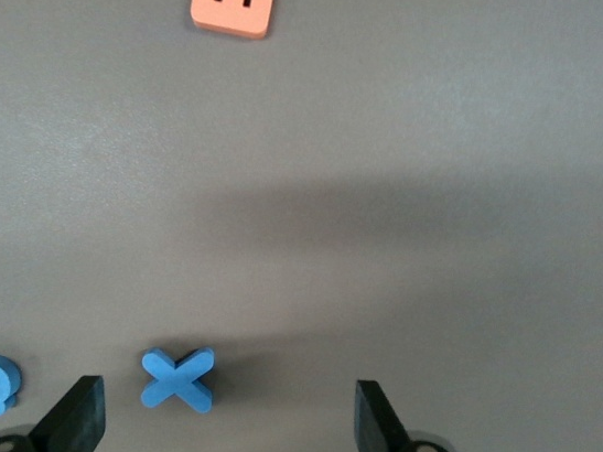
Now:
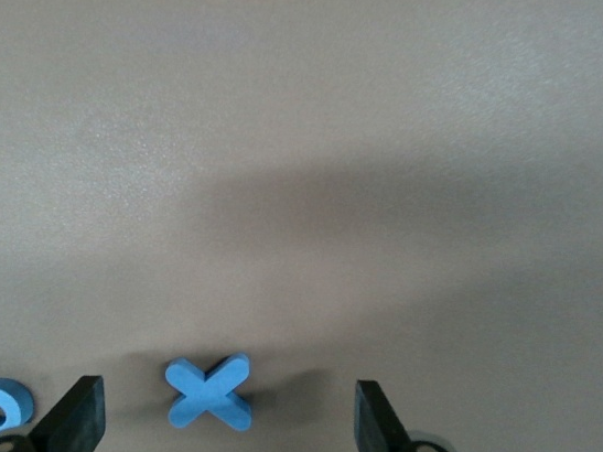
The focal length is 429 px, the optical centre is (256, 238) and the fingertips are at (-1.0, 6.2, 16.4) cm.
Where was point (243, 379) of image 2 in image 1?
[207, 370]
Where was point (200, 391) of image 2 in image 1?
[170, 377]
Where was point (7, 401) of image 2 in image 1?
out of view
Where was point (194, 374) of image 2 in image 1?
[166, 362]
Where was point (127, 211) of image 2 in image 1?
[121, 219]
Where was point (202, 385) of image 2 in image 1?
[172, 372]
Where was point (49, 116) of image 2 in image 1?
[59, 131]
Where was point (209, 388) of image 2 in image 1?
[178, 375]
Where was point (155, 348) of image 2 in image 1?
[135, 336]
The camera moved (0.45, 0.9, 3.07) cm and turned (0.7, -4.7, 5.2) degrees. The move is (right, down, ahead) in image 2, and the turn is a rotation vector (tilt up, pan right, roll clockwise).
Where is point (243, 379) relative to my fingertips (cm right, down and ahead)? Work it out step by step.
Match in image 1: (207, 370)
Lens distortion: small
Without the rotation = (207, 370) rotated by (-0.7, 4.7, -5.2) degrees = (255, 377)
Shift in x = 255 - 243 = 12 px
Pixels from centre = 255 - 256 = -1 px
Depth = (focal length * move right - pixels from centre * move ahead) / shift = (429 * 0.45 - (-1) * 3.07) / 12 = (193.05 - (-3.07)) / 12 = 196.12 / 12 = 16.3 cm
Right of the camera = (x - centre x) * depth / focal length = (243 - 256) * 16.3 / 429 = -0.5 cm
Down from the camera = (y - centre y) * depth / focal length = (379 - 238) * 16.3 / 429 = 5.4 cm
From the fingertips = (right, down, depth) - fingertips = (-0.5, 5.4, 16.3) - (-1.0, 6.2, 16.4) = (0.5, -0.8, -0.1) cm
Would closing now pinch that exact spot? yes
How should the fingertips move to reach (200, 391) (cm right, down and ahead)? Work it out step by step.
Match in image 1: (170, 377)
Lens distortion: small
Without the rotation = (170, 377) rotated by (-0.7, 4.7, -5.2) degrees = (219, 387)
Shift in x = 219 - 200 = 19 px
Pixels from centre = 219 - 256 = -37 px
Depth = (focal length * move right - pixels from centre * move ahead) / shift = (429 * 0.45 - (-37) * 3.07) / 19 = (193.05 - (-113.59)) / 19 = 306.64 / 19 = 16.1 cm
Right of the camera = (x - centre x) * depth / focal length = (200 - 256) * 16.1 / 429 = -2.1 cm
Down from the camera = (y - centre y) * depth / focal length = (391 - 238) * 16.1 / 429 = 5.7 cm
From the fingertips = (right, down, depth) - fingertips = (-2.1, 5.7, 16.1) - (-1.0, 6.2, 16.4) = (-1.1, -0.5, -0.3) cm
Would closing now pinch that exact spot? yes
